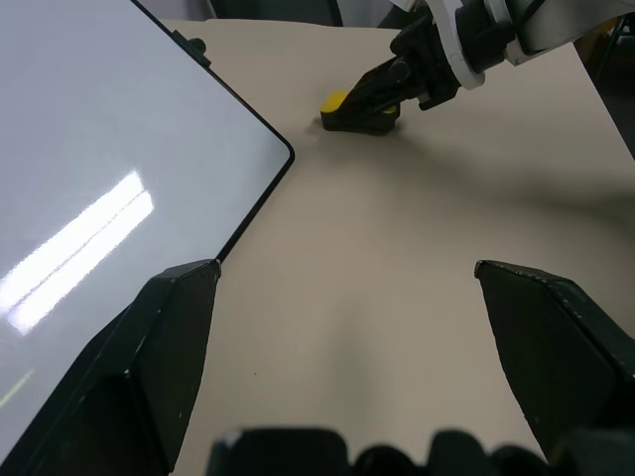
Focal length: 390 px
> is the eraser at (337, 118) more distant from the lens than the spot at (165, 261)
yes
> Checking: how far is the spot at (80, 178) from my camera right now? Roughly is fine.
approx. 21 cm
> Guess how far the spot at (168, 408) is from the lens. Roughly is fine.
approx. 7 cm
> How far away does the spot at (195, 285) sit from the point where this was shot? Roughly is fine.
approx. 8 cm
